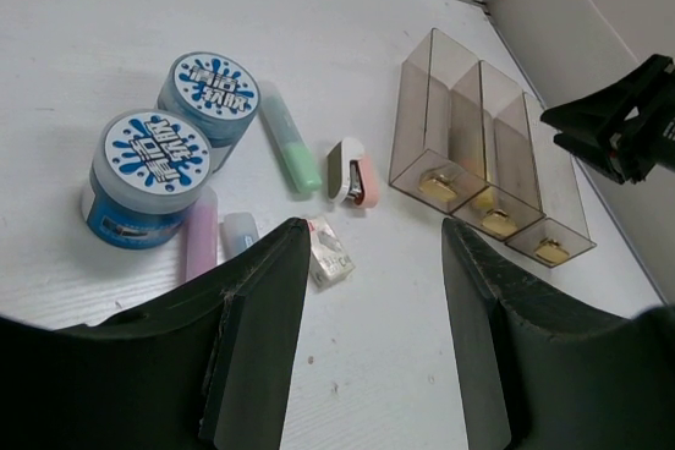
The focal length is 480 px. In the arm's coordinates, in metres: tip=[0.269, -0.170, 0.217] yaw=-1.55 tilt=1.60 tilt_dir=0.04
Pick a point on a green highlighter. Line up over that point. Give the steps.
Green highlighter: at (298, 160)
Where the gripper would land: (188, 396)
Gap right in the picture ≈ 0.035 m
Gap up in the picture ≈ 0.192 m
Picture right, in the arm's axes = (cos(yaw), sin(yaw)) = (cos(-1.55), sin(-1.55)) = (0.021, -1.000)
Picture up, in the arm's axes = (-sin(yaw), cos(yaw)) = (1.000, 0.021)
Move = gap right × picture right + gap up × picture up = 0.035 × (0.021, -1.000) + 0.192 × (1.000, 0.021) = (0.193, -0.031) m
New position = tip + move = (0.269, -0.170) + (0.193, -0.031) = (0.462, -0.201) m
Distance to move = √(0.193² + (-0.031)²) = 0.195 m
Lined up already (within 0.02 m)? 0.195 ≥ 0.02, so no
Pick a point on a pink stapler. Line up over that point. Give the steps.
Pink stapler: at (354, 180)
Where the gripper would land: (188, 396)
Gap right in the picture ≈ 0.088 m
Gap up in the picture ≈ 0.192 m
Picture right, in the arm's axes = (cos(yaw), sin(yaw)) = (cos(-1.55), sin(-1.55)) = (0.021, -1.000)
Picture up, in the arm's axes = (-sin(yaw), cos(yaw)) = (1.000, 0.021)
Move = gap right × picture right + gap up × picture up = 0.088 × (0.021, -1.000) + 0.192 × (1.000, 0.021) = (0.194, -0.084) m
New position = tip + move = (0.269, -0.170) + (0.194, -0.084) = (0.463, -0.254) m
Distance to move = √(0.194² + (-0.084)²) = 0.211 m
Lined up already (within 0.02 m)? 0.211 ≥ 0.02, so no
